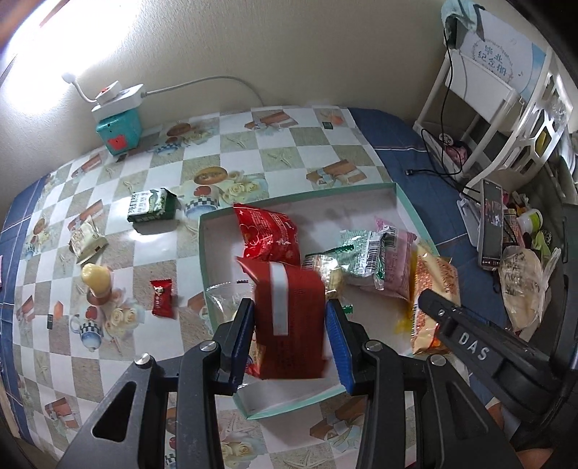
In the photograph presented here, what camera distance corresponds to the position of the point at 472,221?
1.081ft

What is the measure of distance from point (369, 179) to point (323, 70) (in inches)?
11.07

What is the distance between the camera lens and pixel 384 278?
22.1 cm

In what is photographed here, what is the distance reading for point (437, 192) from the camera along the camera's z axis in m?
0.36

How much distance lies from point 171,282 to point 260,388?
15.3 centimetres

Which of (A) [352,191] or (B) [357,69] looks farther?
(B) [357,69]

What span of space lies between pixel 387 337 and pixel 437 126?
665 mm

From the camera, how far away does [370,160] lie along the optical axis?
14.30 inches

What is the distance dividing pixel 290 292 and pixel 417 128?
0.63 meters

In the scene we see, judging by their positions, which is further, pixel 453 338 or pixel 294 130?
pixel 294 130

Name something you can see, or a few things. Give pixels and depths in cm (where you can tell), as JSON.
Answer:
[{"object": "bright red pack", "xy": [269, 235], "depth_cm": 23.3}, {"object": "pink pack", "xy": [396, 260], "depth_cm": 23.4}, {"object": "shallow green-rimmed box", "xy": [300, 197], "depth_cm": 28.0}, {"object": "beige biscuit pack", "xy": [87, 240]}, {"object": "green pack", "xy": [361, 258], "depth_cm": 22.7}, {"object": "small red candy", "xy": [163, 299], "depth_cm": 21.5}]

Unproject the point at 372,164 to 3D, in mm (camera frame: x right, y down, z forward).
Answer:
(151, -150, 359)

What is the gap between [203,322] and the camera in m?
0.22

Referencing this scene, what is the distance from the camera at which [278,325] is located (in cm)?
10.8

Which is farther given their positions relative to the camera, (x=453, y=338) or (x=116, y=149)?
(x=116, y=149)

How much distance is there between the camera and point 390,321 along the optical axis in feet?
0.78

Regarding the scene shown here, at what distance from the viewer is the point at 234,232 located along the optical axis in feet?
0.89

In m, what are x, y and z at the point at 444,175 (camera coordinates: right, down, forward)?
(0.347, -0.160, 0.385)
